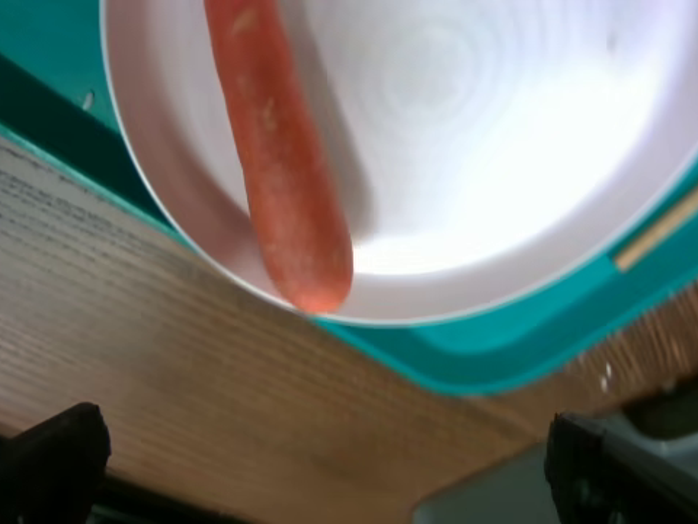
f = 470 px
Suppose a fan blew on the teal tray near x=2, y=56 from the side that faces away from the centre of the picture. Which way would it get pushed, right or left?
Right

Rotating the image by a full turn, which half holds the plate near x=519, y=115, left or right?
Right

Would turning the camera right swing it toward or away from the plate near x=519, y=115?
Toward

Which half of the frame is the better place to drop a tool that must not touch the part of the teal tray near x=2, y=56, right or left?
Right

